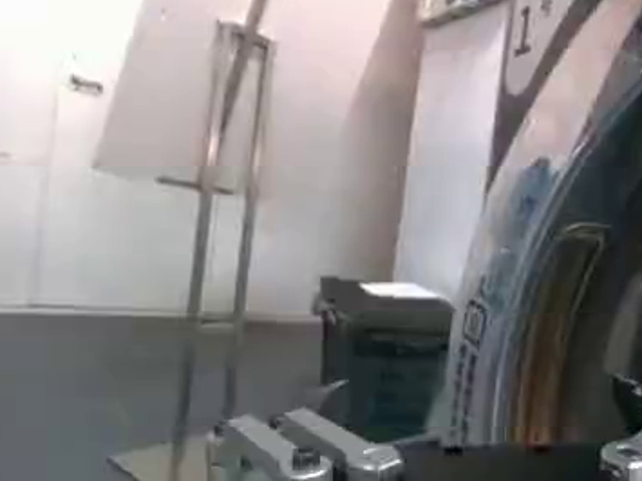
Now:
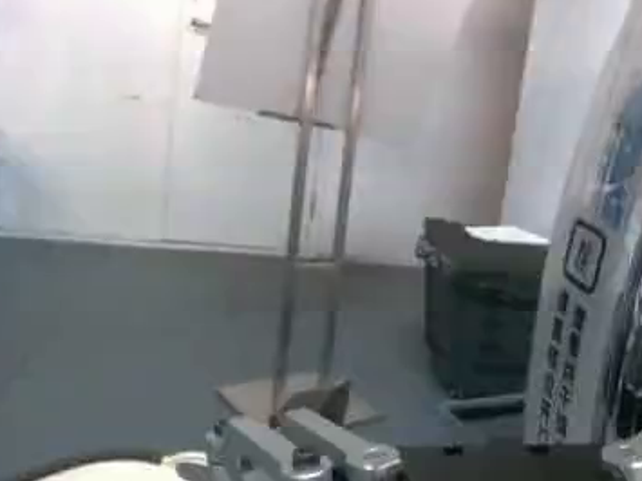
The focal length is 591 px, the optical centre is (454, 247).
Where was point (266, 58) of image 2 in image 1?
[168, 130]
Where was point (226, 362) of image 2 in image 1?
[117, 430]
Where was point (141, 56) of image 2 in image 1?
[14, 114]
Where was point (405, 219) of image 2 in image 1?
[296, 277]
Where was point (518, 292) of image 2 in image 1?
[413, 343]
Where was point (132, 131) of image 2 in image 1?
[1, 190]
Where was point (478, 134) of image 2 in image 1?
[369, 193]
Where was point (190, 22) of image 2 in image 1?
[70, 79]
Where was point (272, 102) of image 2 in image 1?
[172, 169]
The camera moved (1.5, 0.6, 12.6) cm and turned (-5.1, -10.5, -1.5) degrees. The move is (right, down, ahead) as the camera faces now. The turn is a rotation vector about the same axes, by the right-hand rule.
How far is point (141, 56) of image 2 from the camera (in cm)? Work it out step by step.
Match in image 1: (14, 114)
Lens distortion: too large to triangulate
Estimated depth: about 290.0 cm
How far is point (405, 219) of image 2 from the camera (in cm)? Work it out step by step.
Match in image 1: (296, 277)
Lens distortion: small
With the camera's turn undone = (296, 277) rotated by (5.1, 10.5, 1.5) degrees = (408, 221)
Shift in x = 408 - 405 = 3 px, too small to triangulate
Estimated depth: about 324.8 cm
